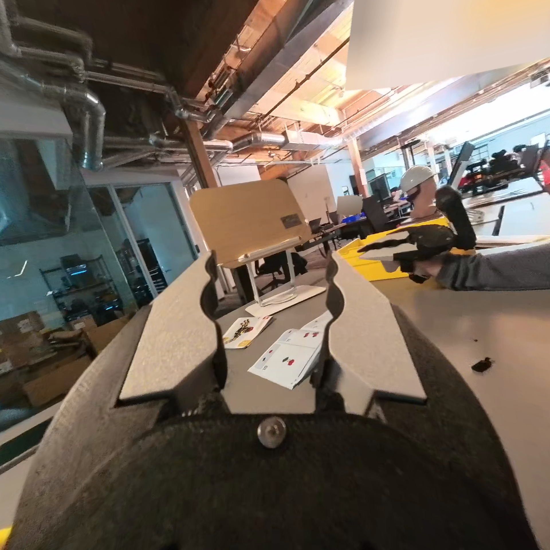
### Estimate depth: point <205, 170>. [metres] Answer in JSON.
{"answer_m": 3.14}

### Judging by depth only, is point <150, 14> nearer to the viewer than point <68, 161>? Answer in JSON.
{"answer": true}

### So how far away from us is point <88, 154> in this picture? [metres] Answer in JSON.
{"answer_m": 2.73}

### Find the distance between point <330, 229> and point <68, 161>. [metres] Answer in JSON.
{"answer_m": 3.23}

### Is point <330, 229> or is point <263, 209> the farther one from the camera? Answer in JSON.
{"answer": "point <330, 229>"}

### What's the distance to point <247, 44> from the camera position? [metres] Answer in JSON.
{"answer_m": 2.93}

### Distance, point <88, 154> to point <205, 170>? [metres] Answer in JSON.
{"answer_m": 1.32}

